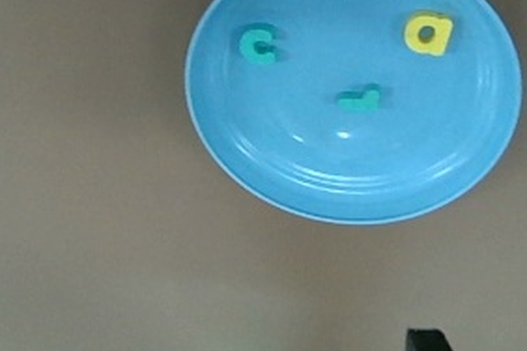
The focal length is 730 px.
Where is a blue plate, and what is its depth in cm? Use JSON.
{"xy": [333, 101], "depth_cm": 45.6}
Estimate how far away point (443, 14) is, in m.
0.41
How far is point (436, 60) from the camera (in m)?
0.43
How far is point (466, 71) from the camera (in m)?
0.43
